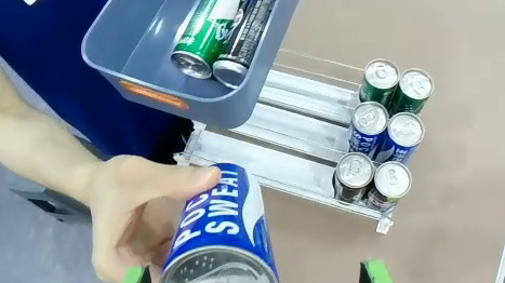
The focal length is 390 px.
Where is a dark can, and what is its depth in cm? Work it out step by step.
Location: (243, 39)
Edge pixels: (233, 30), (260, 43)
Size in pixels = √((260 - 233)² + (43 - 30)²) = 30 px
Real size ≈ 3.3 cm
Distance from the camera = focal length × real size / size in pixels = 390 × 3.3 / 30 = 42.9 cm
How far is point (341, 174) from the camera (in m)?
0.525
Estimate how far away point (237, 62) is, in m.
0.400
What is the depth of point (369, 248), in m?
0.601
